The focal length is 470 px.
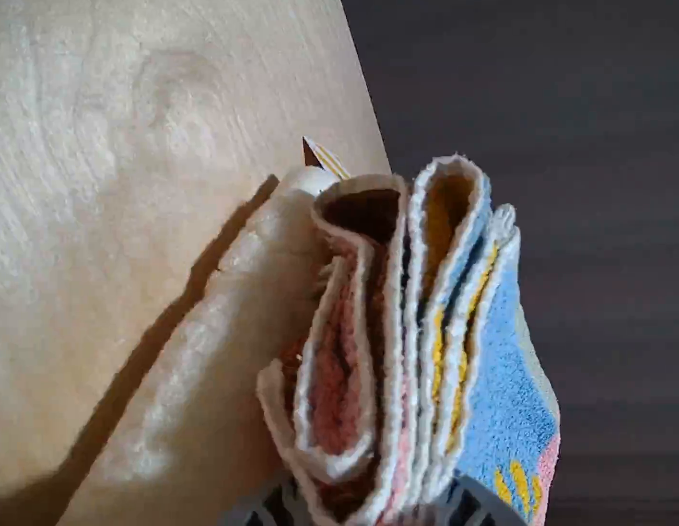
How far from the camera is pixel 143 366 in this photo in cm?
14.0

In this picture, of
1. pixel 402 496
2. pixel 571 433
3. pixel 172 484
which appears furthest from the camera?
pixel 571 433

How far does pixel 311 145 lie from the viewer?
253 mm

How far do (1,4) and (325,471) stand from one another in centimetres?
14.2

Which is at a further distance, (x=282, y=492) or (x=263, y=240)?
(x=263, y=240)

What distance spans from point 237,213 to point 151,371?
0.081 m

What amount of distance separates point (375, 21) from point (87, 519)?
0.859 metres

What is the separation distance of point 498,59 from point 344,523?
825 millimetres

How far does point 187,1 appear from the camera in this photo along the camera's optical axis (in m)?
0.181

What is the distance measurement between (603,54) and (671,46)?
0.105m

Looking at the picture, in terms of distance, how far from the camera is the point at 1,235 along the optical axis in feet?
0.361

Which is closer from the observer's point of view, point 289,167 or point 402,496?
point 402,496

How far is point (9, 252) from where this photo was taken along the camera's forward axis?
111mm

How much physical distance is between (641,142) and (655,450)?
761 mm

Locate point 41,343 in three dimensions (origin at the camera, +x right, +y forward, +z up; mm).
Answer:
(-76, 114, -19)

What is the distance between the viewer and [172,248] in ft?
0.523

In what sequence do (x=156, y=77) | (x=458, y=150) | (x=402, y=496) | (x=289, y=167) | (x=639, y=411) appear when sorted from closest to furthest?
(x=402, y=496) → (x=156, y=77) → (x=289, y=167) → (x=458, y=150) → (x=639, y=411)

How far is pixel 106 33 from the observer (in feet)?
0.478

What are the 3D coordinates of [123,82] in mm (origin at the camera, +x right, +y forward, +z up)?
(-68, 150, 57)

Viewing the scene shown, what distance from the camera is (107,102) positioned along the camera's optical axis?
14.4cm

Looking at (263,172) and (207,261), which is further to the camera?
(263,172)

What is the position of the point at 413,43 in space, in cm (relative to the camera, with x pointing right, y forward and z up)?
(12.2, 80.4, 37.3)

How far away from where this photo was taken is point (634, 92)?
705 mm
